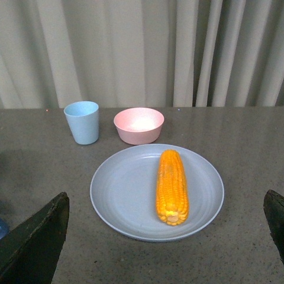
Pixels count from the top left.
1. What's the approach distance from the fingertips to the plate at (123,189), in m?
0.25
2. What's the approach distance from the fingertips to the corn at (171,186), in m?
0.21
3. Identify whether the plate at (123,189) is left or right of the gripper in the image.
left
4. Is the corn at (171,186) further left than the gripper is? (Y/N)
N
